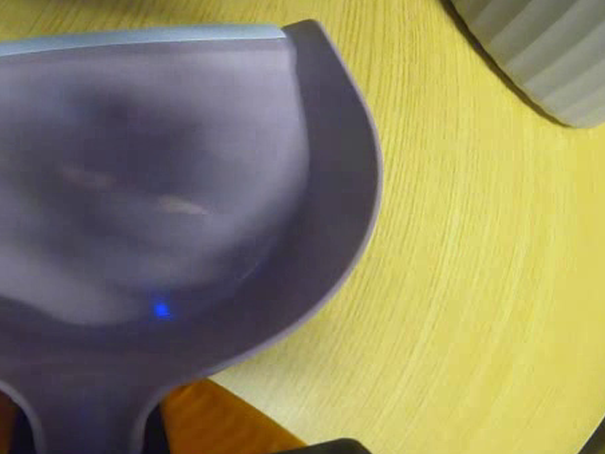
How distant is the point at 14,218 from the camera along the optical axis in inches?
4.91

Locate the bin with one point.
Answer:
(566, 14)

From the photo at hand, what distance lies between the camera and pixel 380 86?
204 mm

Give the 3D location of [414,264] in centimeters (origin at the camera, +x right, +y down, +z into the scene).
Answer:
(5.2, 1.9, 19.1)

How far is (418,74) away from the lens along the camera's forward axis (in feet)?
0.71

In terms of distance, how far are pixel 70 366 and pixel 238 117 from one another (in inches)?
4.60

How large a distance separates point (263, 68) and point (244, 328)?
0.11 m

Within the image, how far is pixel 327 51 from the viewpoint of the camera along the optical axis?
162 millimetres

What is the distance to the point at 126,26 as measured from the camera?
0.538 feet

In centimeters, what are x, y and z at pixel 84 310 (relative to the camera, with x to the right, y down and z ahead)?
(-7.1, 3.4, 13.1)

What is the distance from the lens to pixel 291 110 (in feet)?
0.55

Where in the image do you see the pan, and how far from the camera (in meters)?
(98,186), 0.138 meters

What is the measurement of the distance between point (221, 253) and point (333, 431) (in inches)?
4.02

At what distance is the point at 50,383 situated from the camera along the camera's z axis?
9.7 centimetres

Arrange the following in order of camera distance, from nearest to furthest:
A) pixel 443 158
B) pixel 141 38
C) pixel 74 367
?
pixel 74 367
pixel 141 38
pixel 443 158

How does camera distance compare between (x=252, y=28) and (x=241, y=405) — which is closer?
(x=241, y=405)

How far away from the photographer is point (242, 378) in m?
0.16

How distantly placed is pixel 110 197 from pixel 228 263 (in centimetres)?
5.0

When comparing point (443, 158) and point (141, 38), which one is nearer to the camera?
point (141, 38)
